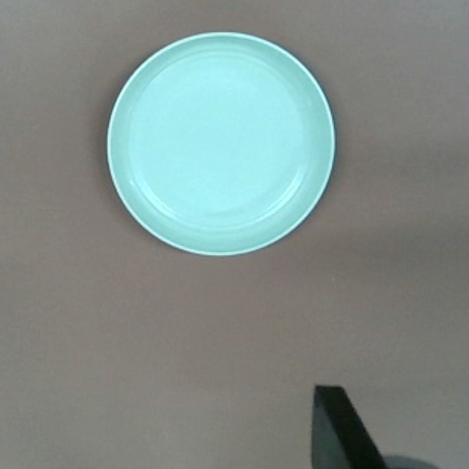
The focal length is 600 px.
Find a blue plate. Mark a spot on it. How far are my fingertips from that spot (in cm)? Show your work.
Where the fingertips would meet: at (143, 399), depth ≈ 16.4 cm
Blue plate: at (220, 137), depth ≈ 53.8 cm
Forward = object depth - fingertip depth = 53.8 - 16.4 = 37.4 cm
Right of the fingertips ≈ 4.5 cm
Down from the fingertips ≈ -10.0 cm
Distance = √(forward² + right² + down²) = √(37.4² + 4.5² + (-10.0)²) = 39.0 cm
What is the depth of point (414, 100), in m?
0.532
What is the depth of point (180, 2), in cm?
51.5
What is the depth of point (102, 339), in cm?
59.2
